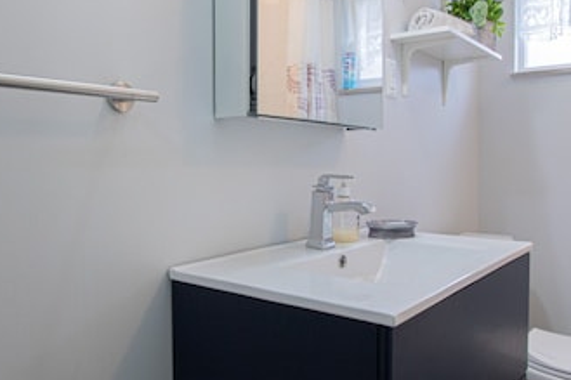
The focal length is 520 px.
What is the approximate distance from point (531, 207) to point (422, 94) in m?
0.86

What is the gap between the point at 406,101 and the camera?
6.33 ft

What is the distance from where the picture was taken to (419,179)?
204 centimetres

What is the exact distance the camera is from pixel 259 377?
35.2 inches

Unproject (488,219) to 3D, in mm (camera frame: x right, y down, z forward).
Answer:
(1002, 140, 2588)

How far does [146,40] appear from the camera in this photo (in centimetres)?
99

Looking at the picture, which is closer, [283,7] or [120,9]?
[120,9]

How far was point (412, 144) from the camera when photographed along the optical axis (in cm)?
197

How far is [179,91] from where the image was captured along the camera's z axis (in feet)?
3.45

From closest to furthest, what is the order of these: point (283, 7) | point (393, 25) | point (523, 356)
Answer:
point (283, 7)
point (523, 356)
point (393, 25)

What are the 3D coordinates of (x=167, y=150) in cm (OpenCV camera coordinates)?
(-24, -8, 103)

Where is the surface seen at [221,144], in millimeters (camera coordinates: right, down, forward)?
(-143, -102, 1150)

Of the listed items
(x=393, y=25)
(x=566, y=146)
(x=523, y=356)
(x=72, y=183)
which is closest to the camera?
(x=72, y=183)

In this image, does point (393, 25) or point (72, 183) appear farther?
point (393, 25)

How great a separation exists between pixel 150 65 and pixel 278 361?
1.96ft

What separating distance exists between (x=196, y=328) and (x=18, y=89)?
53 cm

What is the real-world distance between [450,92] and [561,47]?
1.79 ft

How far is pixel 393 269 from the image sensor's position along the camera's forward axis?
1.29 m

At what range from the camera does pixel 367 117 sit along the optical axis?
1545 millimetres

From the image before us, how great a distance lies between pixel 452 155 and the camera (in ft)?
7.63

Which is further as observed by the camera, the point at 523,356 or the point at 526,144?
the point at 526,144

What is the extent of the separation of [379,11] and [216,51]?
70cm

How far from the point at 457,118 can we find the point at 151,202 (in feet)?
5.70
